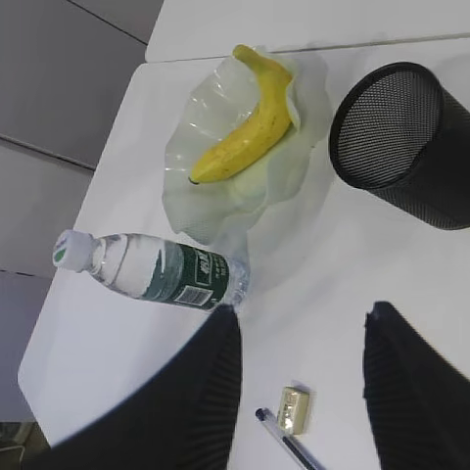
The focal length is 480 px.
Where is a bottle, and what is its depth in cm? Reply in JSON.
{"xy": [141, 266], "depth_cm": 42.0}
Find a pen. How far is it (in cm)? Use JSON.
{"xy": [265, 416], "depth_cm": 42.6}
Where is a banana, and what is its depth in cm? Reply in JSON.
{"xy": [250, 141], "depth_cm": 51.4}
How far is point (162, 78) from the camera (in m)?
0.801
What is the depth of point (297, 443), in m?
0.396
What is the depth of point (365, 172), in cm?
32.5
